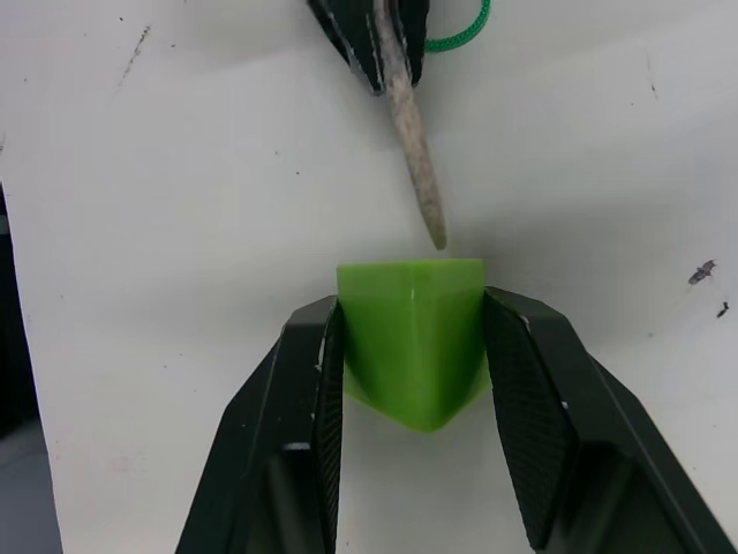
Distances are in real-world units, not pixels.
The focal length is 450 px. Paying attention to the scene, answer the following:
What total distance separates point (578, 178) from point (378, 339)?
0.064 metres

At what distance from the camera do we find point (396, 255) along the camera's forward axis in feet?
0.358

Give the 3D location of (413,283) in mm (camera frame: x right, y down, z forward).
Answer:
(7, 2, 79)

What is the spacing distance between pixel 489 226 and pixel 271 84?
68mm

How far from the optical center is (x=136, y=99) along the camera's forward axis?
0.401ft

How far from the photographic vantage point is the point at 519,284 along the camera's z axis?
0.347 ft

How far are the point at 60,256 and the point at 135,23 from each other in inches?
2.68

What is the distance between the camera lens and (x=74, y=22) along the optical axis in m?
0.127

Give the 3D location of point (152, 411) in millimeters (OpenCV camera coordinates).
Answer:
(-54, 34, 111)

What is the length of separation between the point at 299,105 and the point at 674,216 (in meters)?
0.096

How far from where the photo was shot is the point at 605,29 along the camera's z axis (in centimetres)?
11.4

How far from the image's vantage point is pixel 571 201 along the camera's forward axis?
0.354 ft

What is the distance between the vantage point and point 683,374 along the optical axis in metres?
0.102

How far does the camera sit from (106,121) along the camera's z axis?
0.401ft

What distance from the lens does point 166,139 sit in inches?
4.72

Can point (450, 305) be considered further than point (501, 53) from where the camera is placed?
No

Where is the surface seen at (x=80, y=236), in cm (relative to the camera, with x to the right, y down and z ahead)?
(-7.7, -1.0, 11.9)

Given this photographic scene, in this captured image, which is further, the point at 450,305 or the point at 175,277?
the point at 175,277

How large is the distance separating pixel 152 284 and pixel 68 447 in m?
0.046

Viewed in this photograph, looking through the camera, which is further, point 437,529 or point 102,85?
point 102,85
